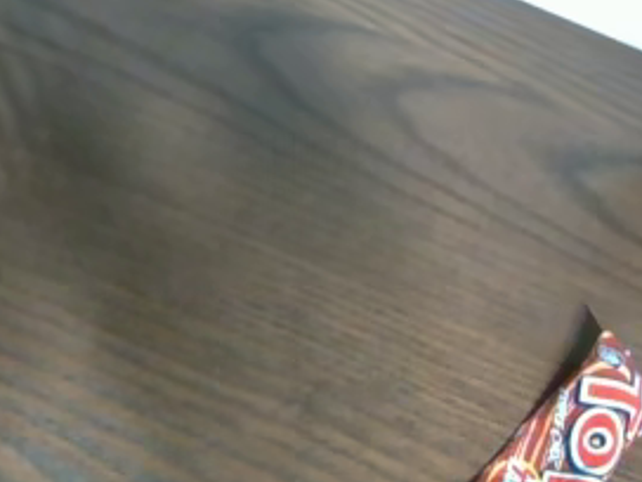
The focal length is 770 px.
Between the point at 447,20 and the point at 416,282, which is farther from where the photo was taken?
the point at 447,20

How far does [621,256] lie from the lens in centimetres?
44.8

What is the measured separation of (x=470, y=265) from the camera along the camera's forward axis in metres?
0.41

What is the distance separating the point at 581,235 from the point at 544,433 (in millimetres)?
121

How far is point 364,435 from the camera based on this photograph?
364mm

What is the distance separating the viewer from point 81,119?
0.37 metres

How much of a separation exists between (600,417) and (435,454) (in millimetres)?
79

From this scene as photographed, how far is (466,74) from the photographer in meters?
0.45

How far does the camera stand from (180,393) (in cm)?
34.1

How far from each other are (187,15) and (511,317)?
0.23 metres

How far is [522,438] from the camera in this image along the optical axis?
380 mm

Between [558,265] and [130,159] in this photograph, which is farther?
[558,265]

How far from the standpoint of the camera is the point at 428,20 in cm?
45.7

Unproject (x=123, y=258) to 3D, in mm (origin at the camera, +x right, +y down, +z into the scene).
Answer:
(-93, 8, 351)

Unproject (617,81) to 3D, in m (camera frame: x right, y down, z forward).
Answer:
(0.177, -0.096, 0.490)

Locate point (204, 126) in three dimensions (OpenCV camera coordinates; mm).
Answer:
(-60, -58, 387)

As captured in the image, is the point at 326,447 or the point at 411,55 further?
the point at 411,55

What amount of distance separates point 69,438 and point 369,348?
0.486ft

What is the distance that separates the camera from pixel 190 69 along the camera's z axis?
0.40 meters

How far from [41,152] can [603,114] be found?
0.32 meters

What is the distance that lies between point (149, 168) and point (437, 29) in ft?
0.64

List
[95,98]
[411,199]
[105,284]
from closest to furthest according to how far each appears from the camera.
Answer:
[105,284] < [95,98] < [411,199]

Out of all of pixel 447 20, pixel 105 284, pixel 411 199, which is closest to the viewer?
pixel 105 284
